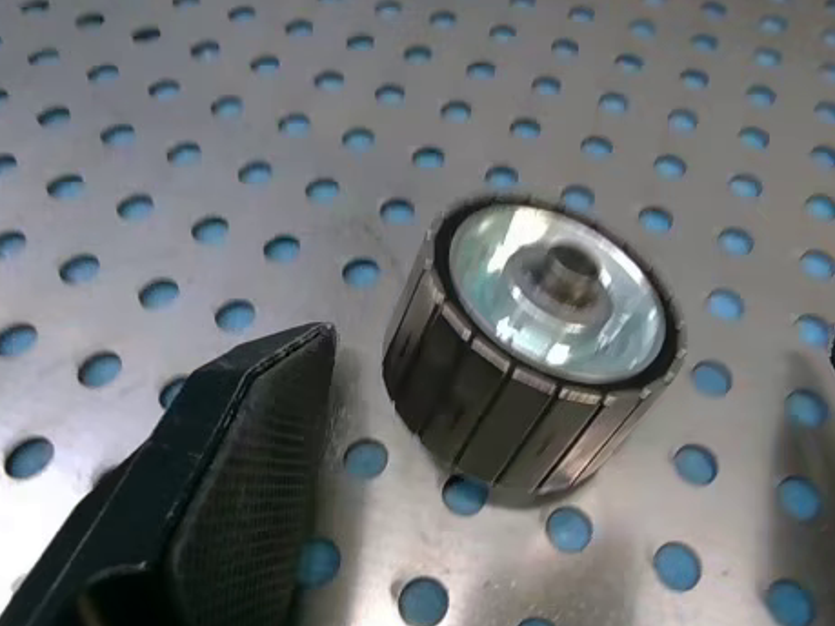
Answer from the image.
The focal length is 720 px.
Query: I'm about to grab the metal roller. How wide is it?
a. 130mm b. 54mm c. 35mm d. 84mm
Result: c
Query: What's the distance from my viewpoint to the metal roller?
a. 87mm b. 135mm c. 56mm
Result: a
